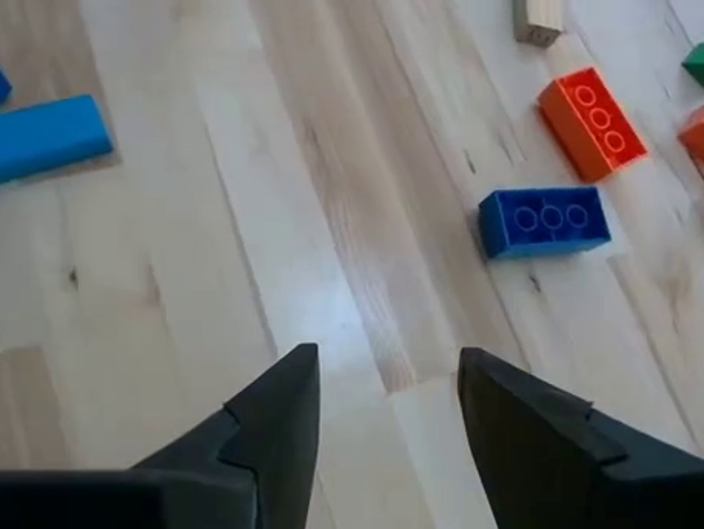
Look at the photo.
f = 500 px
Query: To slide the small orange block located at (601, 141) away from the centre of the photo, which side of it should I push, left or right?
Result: left
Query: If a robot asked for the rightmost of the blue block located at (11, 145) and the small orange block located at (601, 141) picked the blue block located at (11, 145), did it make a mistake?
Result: yes
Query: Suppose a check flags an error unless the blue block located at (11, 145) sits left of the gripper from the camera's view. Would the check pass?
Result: yes
